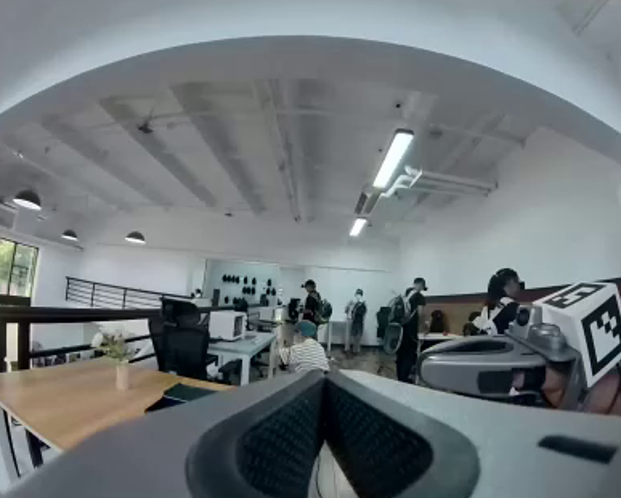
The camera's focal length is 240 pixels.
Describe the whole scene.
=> A fisheye view looks across a white room with a beamed ceiling, ceiling lights and several people, some wearing backpacks. On the left are a wooden table with a vase of flowers, a black office chair and a dark railing. Dark gripper fingers fill the bottom centre, and on the right is a grey device with a black-and-white patterned cube.
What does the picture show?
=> A wide-angle view from a gripper shows a bright, white-walled workspace with several people, desks and a wooden table with a vase of flowers.
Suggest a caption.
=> Gripper's view of a busy workspace
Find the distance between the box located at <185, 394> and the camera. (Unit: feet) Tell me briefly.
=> Somewhere near 2.6 feet.
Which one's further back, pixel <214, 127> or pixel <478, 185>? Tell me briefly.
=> Probably pixel <214, 127>.
